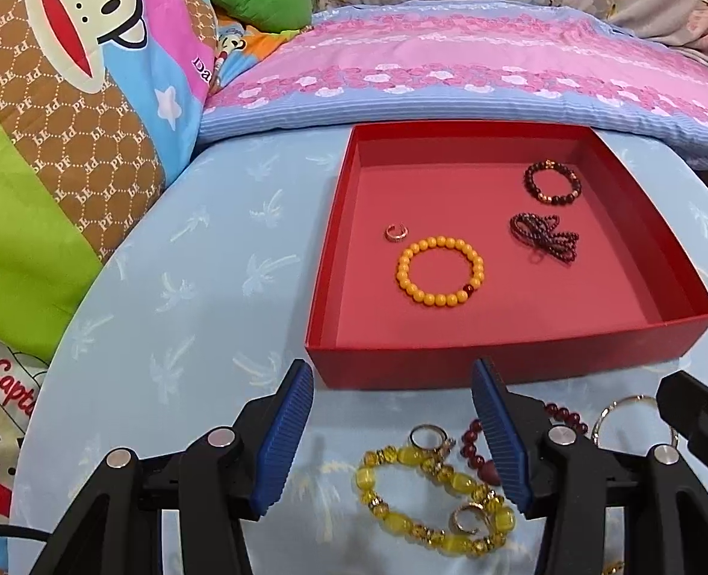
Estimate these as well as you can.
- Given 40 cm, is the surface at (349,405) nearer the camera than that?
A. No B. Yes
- B. Yes
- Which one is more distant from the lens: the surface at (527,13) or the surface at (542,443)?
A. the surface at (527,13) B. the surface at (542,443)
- A. the surface at (527,13)
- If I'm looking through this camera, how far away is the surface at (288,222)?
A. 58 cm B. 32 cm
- B. 32 cm
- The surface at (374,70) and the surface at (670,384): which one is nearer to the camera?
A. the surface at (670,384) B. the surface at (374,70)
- A. the surface at (670,384)
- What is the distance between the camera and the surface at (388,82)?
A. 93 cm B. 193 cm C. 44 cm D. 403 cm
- C. 44 cm
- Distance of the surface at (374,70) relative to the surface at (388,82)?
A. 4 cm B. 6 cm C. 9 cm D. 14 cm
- B. 6 cm
